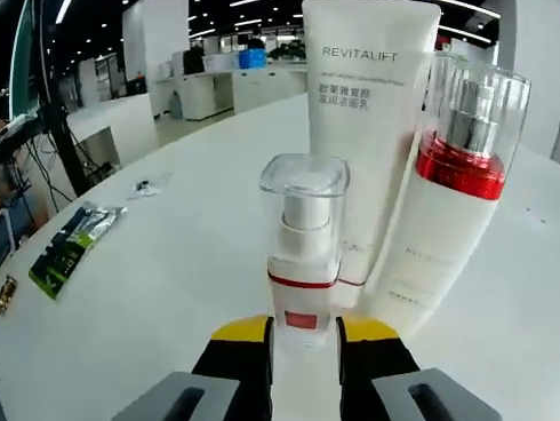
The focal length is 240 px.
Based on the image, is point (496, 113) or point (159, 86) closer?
point (496, 113)

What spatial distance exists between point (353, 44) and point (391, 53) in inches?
0.63

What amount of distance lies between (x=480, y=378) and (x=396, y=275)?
116mm

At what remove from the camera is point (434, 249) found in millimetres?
85

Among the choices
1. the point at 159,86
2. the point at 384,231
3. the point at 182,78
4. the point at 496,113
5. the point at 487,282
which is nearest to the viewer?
the point at 496,113

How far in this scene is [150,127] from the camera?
65.36 inches

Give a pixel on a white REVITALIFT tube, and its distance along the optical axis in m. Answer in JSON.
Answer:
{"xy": [367, 114], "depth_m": 0.087}

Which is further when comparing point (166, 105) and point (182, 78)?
point (166, 105)

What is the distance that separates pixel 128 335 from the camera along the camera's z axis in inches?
5.61

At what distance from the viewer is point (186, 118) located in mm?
3457

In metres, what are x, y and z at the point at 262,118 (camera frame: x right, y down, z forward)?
(-0.047, -0.228, 0.572)

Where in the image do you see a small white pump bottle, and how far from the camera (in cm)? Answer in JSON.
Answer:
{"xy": [303, 257], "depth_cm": 8.7}

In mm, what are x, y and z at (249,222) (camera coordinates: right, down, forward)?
(-31, 12, 248)

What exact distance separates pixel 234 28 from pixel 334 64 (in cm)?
637.6

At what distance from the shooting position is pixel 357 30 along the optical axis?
74mm

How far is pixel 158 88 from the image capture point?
11.498 ft

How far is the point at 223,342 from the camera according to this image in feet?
0.26

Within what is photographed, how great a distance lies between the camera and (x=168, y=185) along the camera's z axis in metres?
0.32

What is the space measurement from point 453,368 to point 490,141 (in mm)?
147
